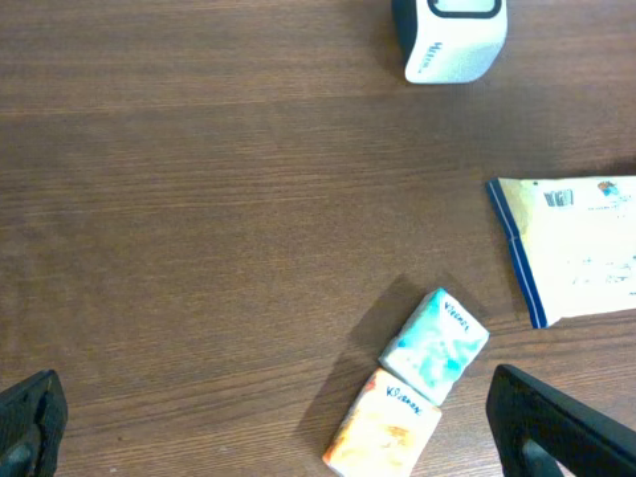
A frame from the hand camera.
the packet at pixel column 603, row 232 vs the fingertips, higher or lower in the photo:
Higher.
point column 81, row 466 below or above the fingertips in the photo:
Below.
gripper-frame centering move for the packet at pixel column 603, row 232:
28.8cm right, 8.9cm down.
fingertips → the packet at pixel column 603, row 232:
40.8cm.
